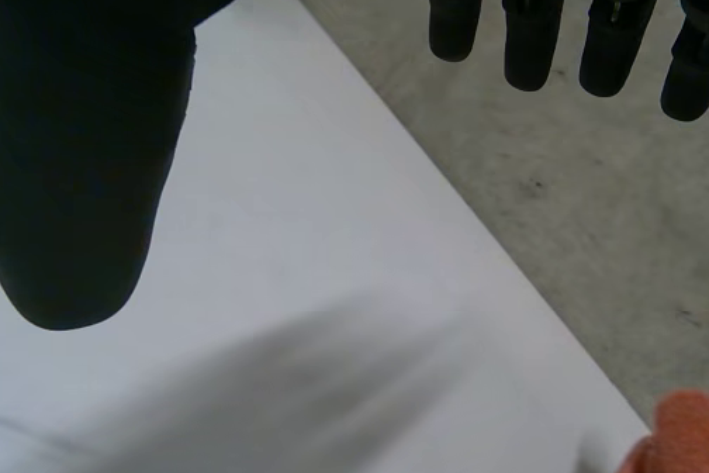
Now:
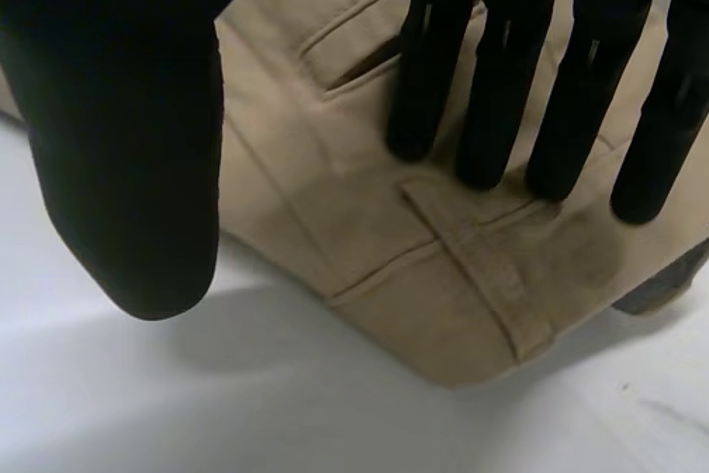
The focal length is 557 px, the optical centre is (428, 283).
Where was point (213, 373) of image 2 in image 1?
out of view
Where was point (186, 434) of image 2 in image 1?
out of view
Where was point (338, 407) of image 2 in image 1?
out of view
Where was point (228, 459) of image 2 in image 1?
out of view
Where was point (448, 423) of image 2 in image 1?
out of view
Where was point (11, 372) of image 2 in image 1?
out of view
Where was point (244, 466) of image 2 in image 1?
out of view
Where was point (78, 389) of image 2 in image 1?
out of view
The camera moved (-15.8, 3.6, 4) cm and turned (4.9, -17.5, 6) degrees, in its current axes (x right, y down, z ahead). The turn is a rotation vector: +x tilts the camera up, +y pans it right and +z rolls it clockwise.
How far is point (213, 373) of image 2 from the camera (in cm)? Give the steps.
In image 1: out of view, so can't triangulate
Depth ≈ 13.3 cm
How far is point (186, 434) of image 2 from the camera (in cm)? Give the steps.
In image 1: out of view, so can't triangulate
Depth ≈ 12.2 cm
